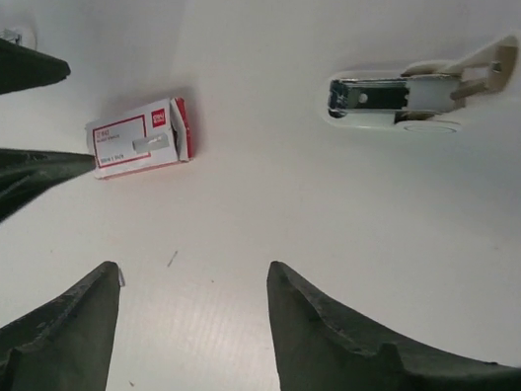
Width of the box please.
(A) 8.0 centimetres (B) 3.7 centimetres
(B) 3.7 centimetres
